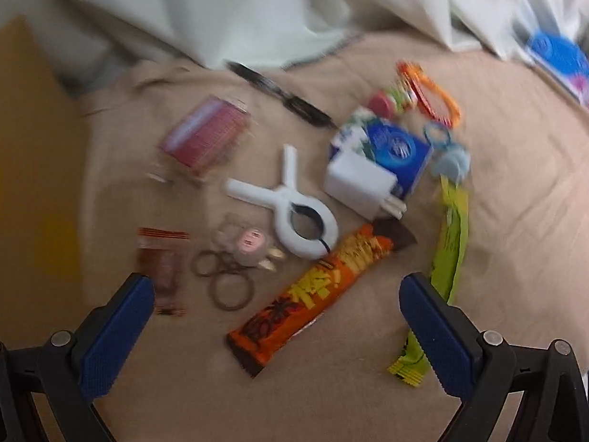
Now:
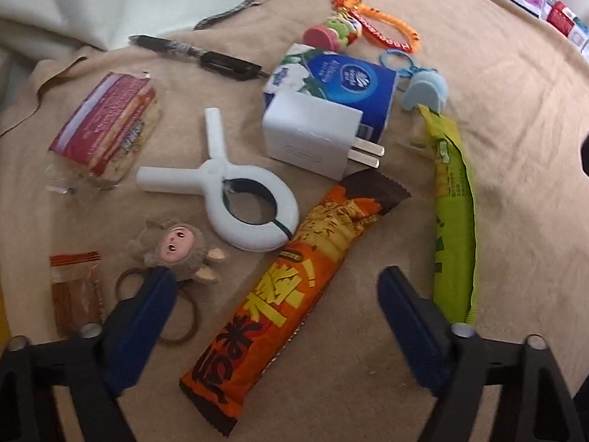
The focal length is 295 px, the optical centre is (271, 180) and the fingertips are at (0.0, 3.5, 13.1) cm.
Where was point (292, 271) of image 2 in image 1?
[326, 274]
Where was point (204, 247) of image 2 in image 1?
[268, 246]
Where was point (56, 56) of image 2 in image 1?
[158, 59]
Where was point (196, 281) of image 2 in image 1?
[258, 268]
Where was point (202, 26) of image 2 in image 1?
[288, 67]
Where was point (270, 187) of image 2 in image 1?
[322, 215]
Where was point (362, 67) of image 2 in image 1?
[407, 139]
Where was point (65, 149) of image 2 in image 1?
[174, 152]
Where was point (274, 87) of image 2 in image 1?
[340, 143]
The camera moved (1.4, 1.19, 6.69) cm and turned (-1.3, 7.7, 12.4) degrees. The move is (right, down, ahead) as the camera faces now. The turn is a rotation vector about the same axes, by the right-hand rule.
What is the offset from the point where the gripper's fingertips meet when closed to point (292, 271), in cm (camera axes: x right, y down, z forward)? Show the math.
Same point in image 1: (326, 274)
Lens distortion: too large to triangulate
Estimated depth ≈ 12.6 cm
Right of the camera = (x − centre x) × depth / focal length = (292 − 271) × 12.6 / 295 = 0.9 cm
Down from the camera = (y − centre y) × depth / focal length = (271 − 180) × 12.6 / 295 = 3.9 cm
Offset = (right, down, depth) − fingertips = (0.9, 3.9, 12.6) − (0.0, 3.5, 13.1) = (0.9, 0.4, -0.5) cm
Between the fingers? yes
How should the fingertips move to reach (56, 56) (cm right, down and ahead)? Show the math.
Same point in image 1: (158, 59)
Lens distortion: too large to triangulate
Estimated depth ≈ 20.5 cm
Right of the camera ≈ -20.2 cm
Down from the camera ≈ -11.7 cm
Offset = (right, down, depth) − fingertips = (-20.2, -11.7, 20.5) − (0.0, 3.5, 13.1) = (-20.2, -15.2, 7.4) cm
Between the fingers? no
